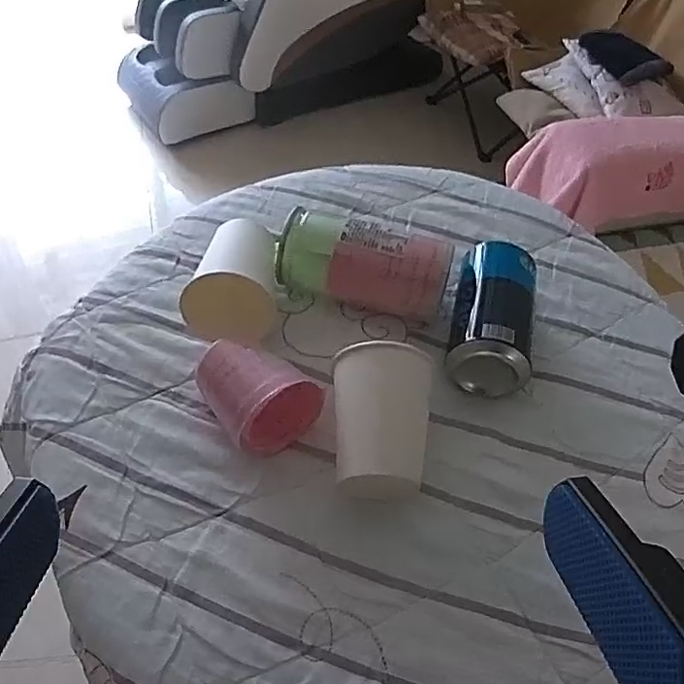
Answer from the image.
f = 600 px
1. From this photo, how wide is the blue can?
5.8 cm.
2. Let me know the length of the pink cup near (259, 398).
8.4 cm.
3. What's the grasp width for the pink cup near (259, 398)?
5.7 cm.
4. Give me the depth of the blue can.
42.2 cm.
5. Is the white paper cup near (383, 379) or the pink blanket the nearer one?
The white paper cup.
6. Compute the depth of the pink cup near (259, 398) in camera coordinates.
35.7 cm.
